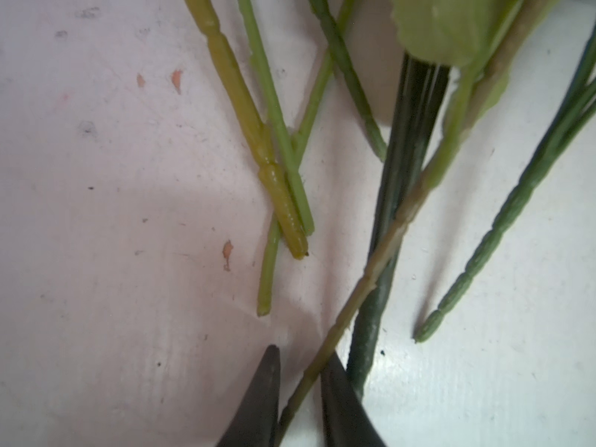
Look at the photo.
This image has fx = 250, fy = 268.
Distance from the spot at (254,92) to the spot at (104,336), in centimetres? I get 10.0cm.
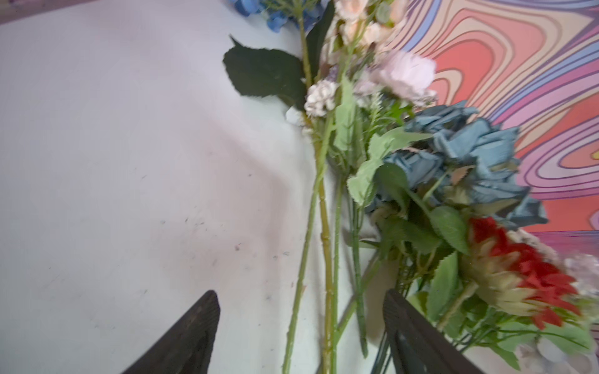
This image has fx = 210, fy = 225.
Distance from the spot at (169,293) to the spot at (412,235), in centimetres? I get 19.7cm.
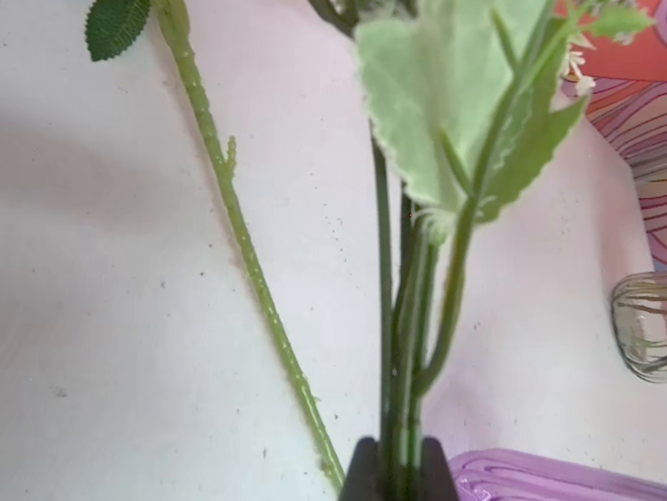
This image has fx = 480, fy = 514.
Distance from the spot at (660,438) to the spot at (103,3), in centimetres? I get 59.5cm.
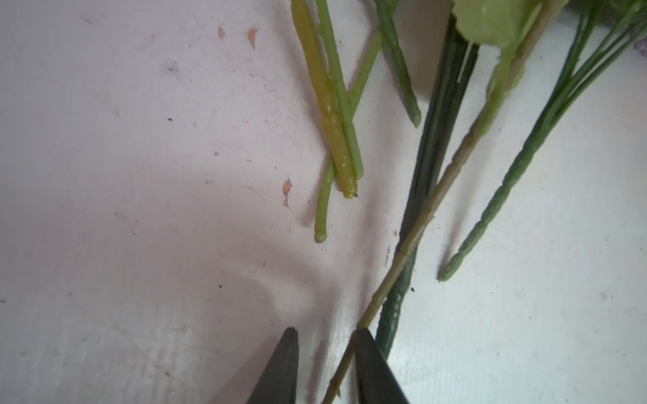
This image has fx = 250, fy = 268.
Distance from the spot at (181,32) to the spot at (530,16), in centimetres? I get 12.6cm.
